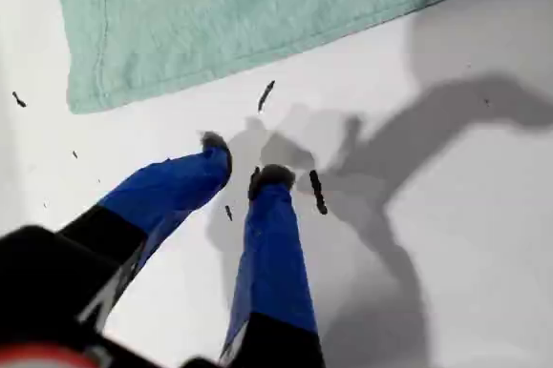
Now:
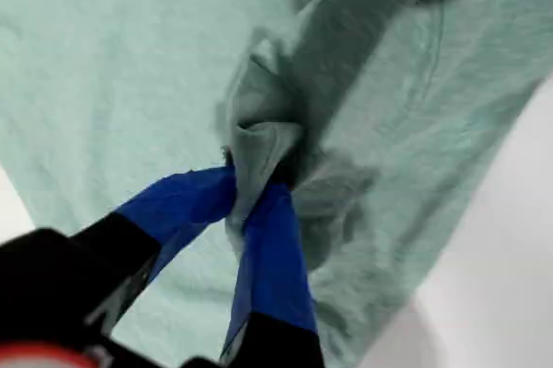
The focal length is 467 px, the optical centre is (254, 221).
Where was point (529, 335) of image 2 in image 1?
out of view
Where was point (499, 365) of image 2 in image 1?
out of view
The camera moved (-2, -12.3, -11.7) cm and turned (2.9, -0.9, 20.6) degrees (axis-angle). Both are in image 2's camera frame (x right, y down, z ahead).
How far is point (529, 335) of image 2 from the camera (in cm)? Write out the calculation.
Match in image 1: out of view, so can't triangulate
Depth by eye ~ 23.2 cm
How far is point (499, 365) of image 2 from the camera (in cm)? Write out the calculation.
Match in image 1: out of view, so can't triangulate
Depth by eye ~ 24.4 cm
